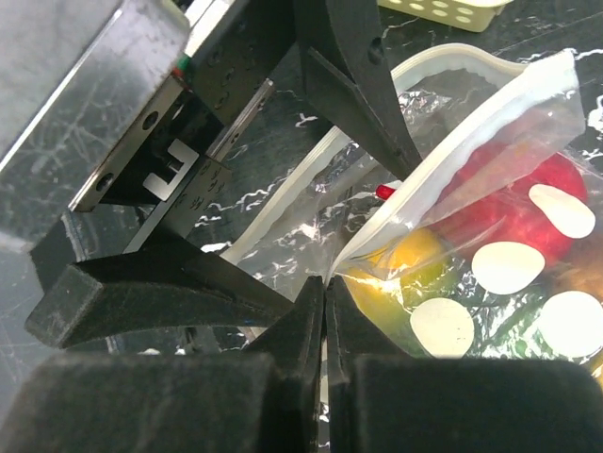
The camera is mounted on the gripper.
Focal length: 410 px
From the camera, how far is the spot at pixel (112, 192)? Use inches. Answer: roughly 5.3 in
Find the depth of the spot at pixel (449, 37). Use inches. Answer: roughly 10.4 in
Which is closer to where the photo was taken from, the spot at pixel (490, 229) or the spot at pixel (577, 56)? Answer: the spot at pixel (490, 229)
Distance of the spot at pixel (449, 37) relative to the spot at pixel (506, 54)? Use inches. Answer: roughly 1.5 in
the camera and the spot at pixel (279, 263) more than 30 in apart? Write 1 for yes and 0 for no. Answer: 0
Distance of the spot at pixel (559, 49) from the lens? Use inches. Answer: roughly 9.7 in
Guess how far the spot at pixel (506, 54) is from the lens. Use inches. Answer: roughly 10.1 in
